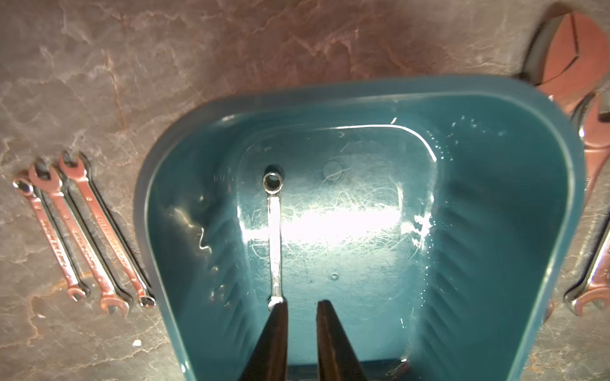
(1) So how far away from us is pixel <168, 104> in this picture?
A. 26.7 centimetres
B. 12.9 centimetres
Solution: B
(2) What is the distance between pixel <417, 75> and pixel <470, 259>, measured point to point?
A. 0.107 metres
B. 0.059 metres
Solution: A
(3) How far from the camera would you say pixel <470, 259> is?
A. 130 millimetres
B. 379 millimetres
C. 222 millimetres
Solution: A
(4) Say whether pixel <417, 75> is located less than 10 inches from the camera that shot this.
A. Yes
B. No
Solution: A
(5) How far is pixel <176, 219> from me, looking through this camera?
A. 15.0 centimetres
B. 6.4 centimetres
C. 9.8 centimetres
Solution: C
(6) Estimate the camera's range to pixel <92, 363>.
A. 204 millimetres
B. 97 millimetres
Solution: A
